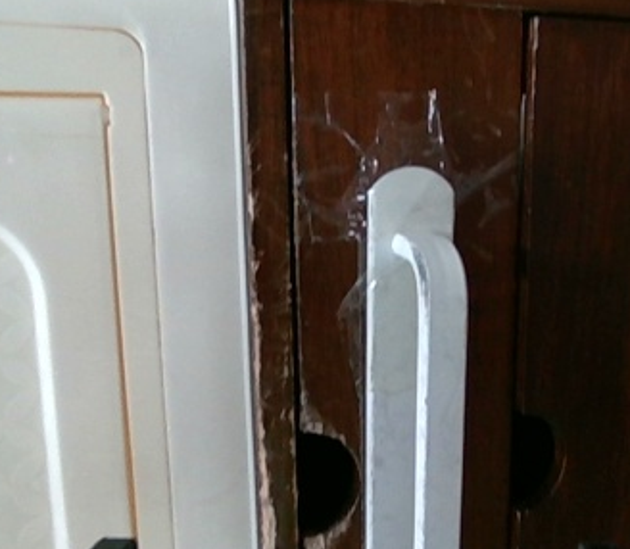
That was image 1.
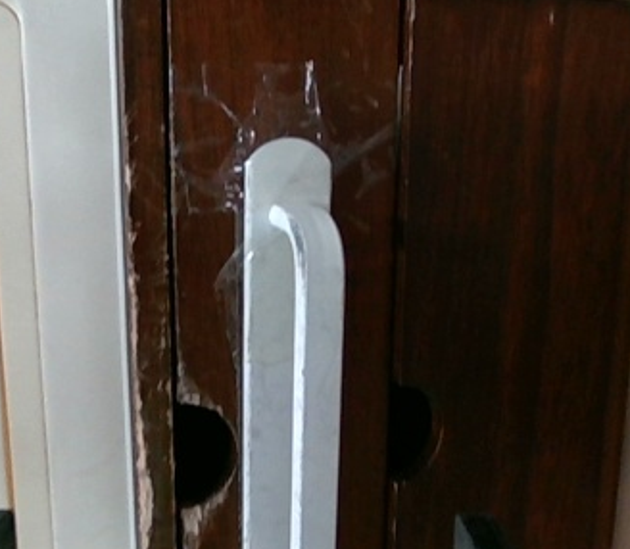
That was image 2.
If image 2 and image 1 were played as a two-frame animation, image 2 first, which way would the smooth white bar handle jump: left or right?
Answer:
right
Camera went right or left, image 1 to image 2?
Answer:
right
